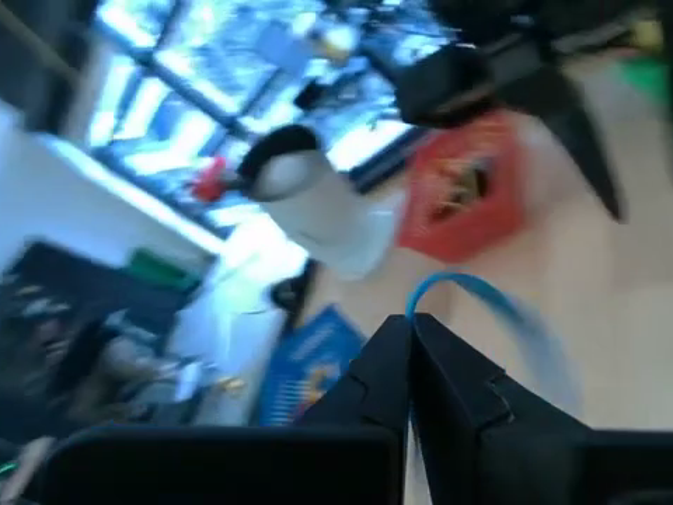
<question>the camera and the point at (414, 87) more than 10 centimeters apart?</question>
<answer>Yes.</answer>
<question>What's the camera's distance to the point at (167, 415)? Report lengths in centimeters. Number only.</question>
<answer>336.6</answer>
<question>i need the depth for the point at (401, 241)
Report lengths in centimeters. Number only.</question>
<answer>42.6</answer>
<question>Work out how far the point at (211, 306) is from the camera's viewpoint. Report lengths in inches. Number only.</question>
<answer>169.0</answer>
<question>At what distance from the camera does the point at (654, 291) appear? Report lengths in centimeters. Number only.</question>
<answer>25.9</answer>
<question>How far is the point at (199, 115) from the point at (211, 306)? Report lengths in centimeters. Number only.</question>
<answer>170.8</answer>
